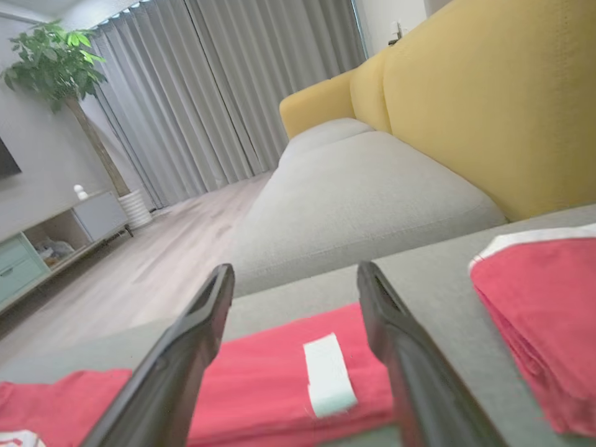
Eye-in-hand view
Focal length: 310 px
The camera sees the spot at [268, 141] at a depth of 3.57 meters.
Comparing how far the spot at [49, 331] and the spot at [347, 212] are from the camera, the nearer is the spot at [347, 212].
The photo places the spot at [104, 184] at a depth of 3.10 meters.
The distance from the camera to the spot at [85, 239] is 2.41 meters.
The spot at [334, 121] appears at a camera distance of 2.39 meters.
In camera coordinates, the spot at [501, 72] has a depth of 0.49 meters.
